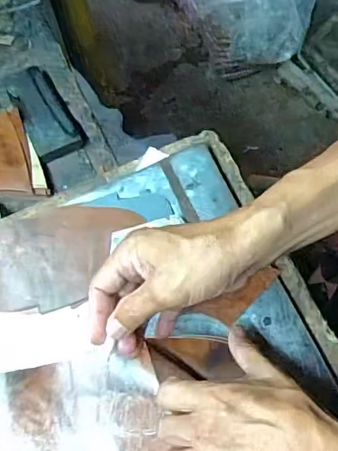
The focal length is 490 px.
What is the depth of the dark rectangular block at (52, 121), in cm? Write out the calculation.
Endpoints: (24, 70), (66, 155)
Physical size ≈ 11.6 cm
Size in the image = √((66 − 24)² + (155 − 70)²) = 95 px
Distance = focal length × physical size ÷ size in the image = 490 × 11.6 ÷ 95 = 59.8 cm
